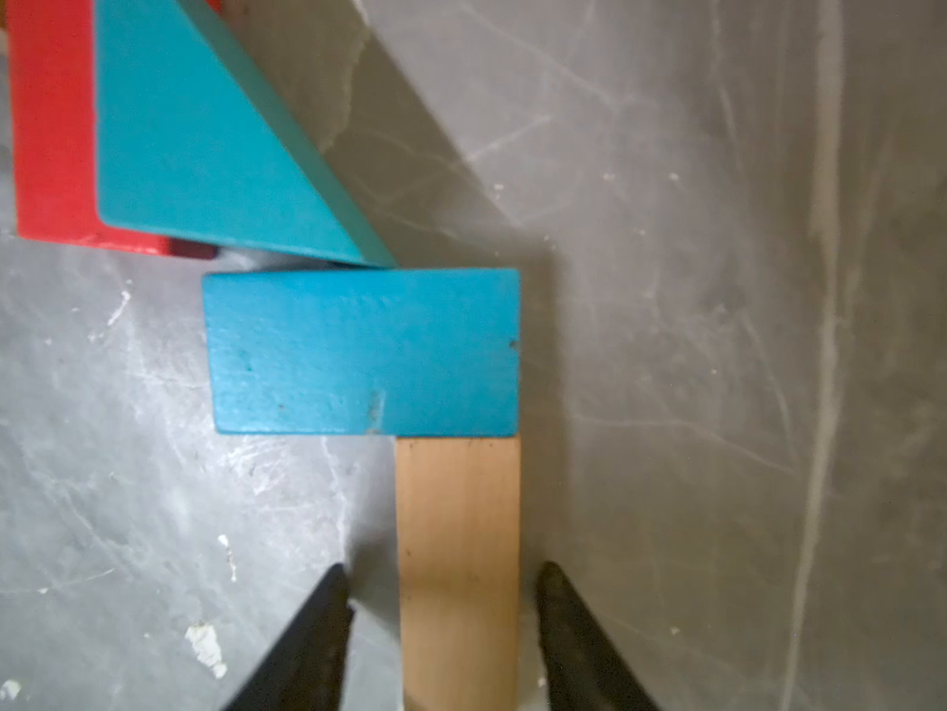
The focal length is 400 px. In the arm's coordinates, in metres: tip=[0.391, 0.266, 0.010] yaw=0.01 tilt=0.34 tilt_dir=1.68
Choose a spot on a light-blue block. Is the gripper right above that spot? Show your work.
Light-blue block: pixel (342, 352)
Spot straight below the gripper: (428, 584)
Error right in the image ≈ -0.016 m
Error up in the image ≈ 0.054 m
Image right, in the arm's axes = (cos(yaw), sin(yaw)) = (cos(0.01), sin(0.01)) = (1.000, 0.010)
Image up, in the arm's axes = (-sin(yaw), cos(yaw)) = (-0.010, 1.000)
Move = error right × image right + error up × image up = -0.016 × (1.000, 0.010) + 0.054 × (-0.010, 1.000) = (-0.017, 0.054) m
New position = tip + move = (0.391, 0.266) + (-0.017, 0.054) = (0.374, 0.320) m
Distance to move = √((-0.017)² + 0.054²) = 0.057 m
Lined up (within 0.02 m)? 0.057 ≥ 0.02, so no
